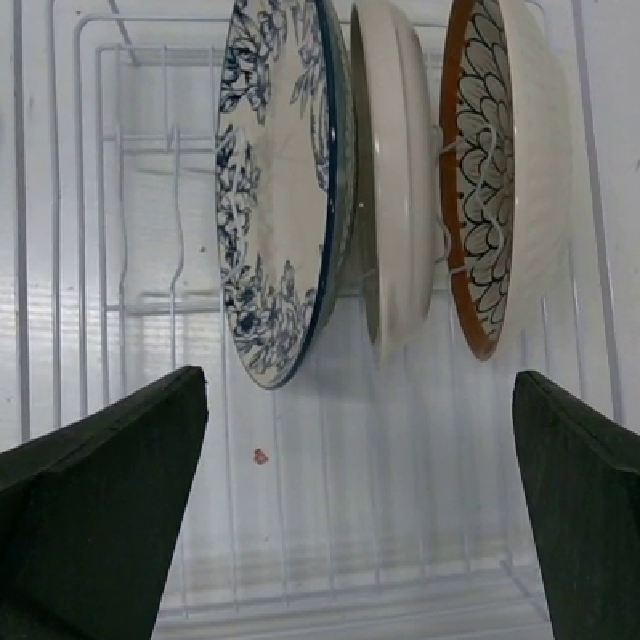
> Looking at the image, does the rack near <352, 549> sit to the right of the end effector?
No
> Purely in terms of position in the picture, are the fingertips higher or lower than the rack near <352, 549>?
Higher
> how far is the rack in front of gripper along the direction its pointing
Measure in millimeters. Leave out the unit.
64
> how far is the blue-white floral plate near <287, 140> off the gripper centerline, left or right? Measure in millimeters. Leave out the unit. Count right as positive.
-44
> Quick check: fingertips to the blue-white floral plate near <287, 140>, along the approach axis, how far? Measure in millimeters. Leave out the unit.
191
